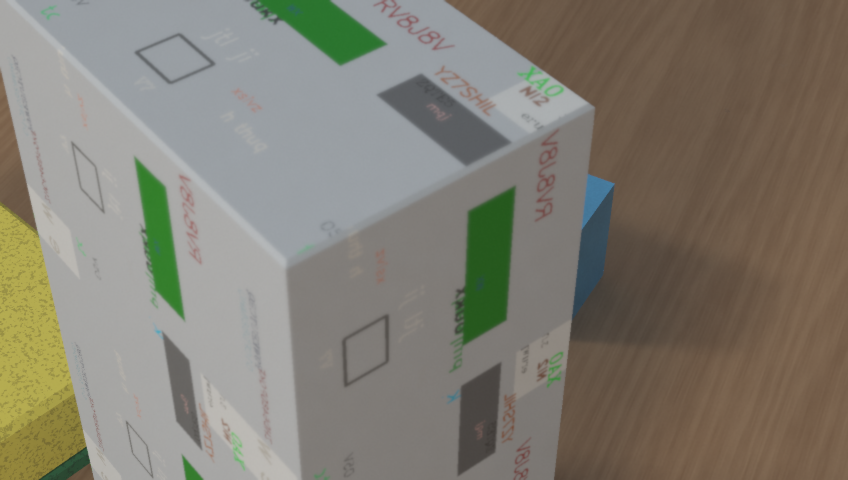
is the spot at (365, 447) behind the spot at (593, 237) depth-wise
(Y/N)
N.
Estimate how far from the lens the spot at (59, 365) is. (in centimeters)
Close to 38.9 cm.
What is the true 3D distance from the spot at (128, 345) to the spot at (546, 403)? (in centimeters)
~8.2 cm
